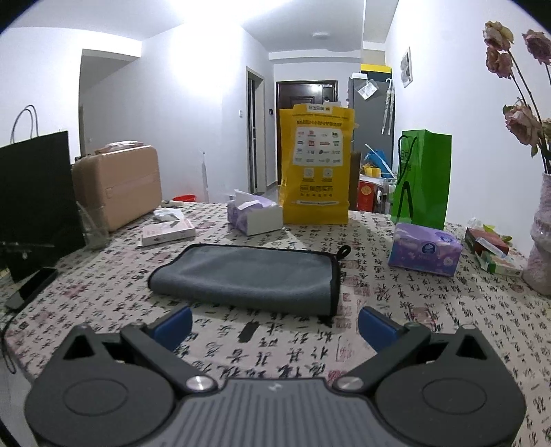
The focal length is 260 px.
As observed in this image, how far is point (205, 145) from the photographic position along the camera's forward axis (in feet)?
9.07

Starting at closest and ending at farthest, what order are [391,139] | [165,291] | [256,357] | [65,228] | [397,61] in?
1. [256,357]
2. [165,291]
3. [65,228]
4. [397,61]
5. [391,139]

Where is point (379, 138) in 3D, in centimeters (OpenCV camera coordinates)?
(122.0, -130.6, 267.5)

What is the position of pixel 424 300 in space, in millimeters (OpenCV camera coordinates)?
(225, 80, 340)

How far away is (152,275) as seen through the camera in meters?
0.37

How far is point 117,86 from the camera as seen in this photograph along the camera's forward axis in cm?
261.0

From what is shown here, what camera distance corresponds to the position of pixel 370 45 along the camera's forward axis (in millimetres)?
2616

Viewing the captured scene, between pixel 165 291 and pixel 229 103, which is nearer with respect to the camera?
pixel 165 291

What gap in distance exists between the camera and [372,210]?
1.98m

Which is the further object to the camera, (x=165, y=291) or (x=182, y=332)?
(x=165, y=291)

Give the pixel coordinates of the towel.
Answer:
(248, 279)

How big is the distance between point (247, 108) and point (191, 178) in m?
1.34

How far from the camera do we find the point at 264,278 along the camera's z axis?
38.6 cm

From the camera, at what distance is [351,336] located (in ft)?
0.94

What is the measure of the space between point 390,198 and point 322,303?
1915 mm

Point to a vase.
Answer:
(542, 248)

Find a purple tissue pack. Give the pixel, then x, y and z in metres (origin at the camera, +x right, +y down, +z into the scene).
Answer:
[425,249], at (0.260, 0.003, 0.395)

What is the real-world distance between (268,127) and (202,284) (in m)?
4.45

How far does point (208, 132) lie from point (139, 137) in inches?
41.99

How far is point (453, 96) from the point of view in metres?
0.91
